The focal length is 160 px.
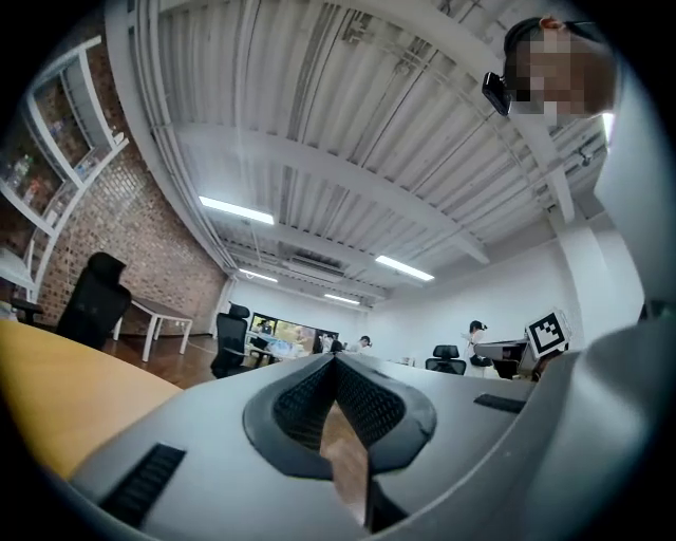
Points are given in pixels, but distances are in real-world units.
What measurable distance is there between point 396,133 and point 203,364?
4398 millimetres

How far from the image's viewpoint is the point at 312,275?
13.906 feet

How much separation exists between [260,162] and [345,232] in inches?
71.89

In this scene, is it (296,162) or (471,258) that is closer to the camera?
(296,162)

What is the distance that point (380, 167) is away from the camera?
5.422ft

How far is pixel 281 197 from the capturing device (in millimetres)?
2360

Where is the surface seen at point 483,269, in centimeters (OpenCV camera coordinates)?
(273.9, -1.0, 233.6)

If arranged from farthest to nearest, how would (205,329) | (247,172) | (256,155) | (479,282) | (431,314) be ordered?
(205,329) → (431,314) → (479,282) → (247,172) → (256,155)

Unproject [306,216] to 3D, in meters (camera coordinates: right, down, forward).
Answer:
(-0.502, -0.955, 2.688)

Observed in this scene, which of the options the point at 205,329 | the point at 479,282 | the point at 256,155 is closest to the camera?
the point at 256,155

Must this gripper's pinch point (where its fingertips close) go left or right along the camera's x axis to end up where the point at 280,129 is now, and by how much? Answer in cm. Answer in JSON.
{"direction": "left", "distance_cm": 61.8}

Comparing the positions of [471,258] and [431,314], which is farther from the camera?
[431,314]

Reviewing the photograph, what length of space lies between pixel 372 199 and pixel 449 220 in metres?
1.294

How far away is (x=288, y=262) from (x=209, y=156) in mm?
2650

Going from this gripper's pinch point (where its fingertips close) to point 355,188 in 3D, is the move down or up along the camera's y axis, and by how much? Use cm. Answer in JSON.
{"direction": "up", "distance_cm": 97.0}

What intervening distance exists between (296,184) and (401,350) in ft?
14.529

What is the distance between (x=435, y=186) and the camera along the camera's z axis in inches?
65.68

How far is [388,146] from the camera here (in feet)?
4.581

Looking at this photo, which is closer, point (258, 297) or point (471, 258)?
point (471, 258)

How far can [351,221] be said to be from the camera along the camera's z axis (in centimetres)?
261.9

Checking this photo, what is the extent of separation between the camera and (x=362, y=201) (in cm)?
218.1

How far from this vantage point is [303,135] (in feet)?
4.712

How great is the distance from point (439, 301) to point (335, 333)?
3.704 metres

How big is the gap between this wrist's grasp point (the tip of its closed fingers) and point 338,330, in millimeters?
5908

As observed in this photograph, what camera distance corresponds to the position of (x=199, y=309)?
368.2 centimetres

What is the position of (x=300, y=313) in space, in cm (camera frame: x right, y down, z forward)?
(-121.8, 149.5, 538.4)

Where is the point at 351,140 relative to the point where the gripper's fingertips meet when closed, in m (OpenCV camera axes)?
(0.160, -1.447, 1.308)
